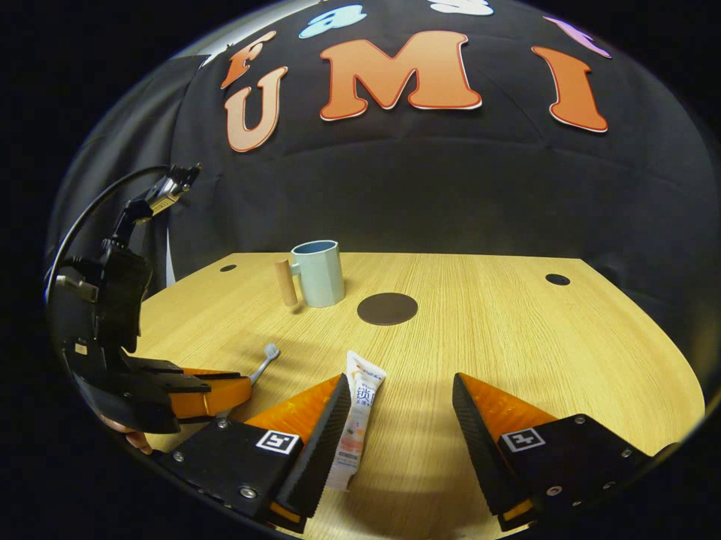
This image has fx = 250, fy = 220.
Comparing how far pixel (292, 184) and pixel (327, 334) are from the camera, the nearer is pixel (327, 334).
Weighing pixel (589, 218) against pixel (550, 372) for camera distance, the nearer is pixel (550, 372).
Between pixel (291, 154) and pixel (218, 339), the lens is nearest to pixel (218, 339).
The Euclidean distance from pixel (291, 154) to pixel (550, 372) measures 68.7 centimeters.
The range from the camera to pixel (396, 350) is 26.0 centimeters.
